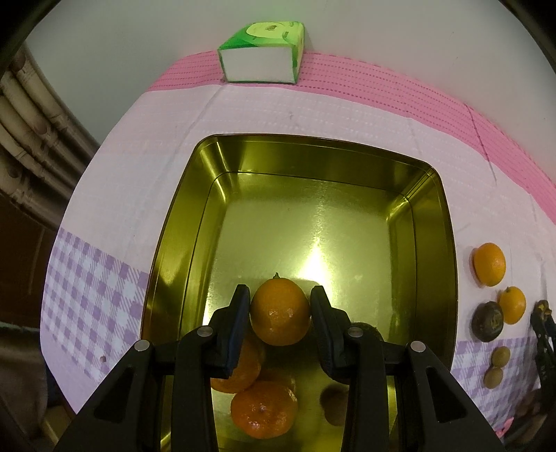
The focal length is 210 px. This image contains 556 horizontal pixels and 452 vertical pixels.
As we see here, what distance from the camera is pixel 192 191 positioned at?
13.4 centimetres

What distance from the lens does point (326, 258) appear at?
0.489 ft

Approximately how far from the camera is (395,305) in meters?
0.14

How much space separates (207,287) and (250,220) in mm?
59

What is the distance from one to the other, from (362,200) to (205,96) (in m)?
0.23

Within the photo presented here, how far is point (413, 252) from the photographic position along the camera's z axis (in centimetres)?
14.7

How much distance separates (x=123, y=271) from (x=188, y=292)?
0.239 feet

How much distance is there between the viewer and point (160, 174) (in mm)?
181

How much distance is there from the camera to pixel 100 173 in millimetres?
191

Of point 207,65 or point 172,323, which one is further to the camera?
point 207,65

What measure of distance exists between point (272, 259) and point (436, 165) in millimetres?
201

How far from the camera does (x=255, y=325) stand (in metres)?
0.11

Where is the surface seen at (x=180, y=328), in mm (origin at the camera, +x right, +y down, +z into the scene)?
(-70, 65, 130)

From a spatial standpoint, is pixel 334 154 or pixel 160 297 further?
pixel 334 154

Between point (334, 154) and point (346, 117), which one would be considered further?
point (346, 117)

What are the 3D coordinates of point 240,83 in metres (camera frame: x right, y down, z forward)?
(-0.050, -0.201, 0.228)

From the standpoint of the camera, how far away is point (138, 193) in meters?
0.17

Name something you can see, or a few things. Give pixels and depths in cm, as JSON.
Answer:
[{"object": "green tissue pack", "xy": [262, 52], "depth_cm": 18.3}, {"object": "gold tin", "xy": [431, 223], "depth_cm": 12.5}]
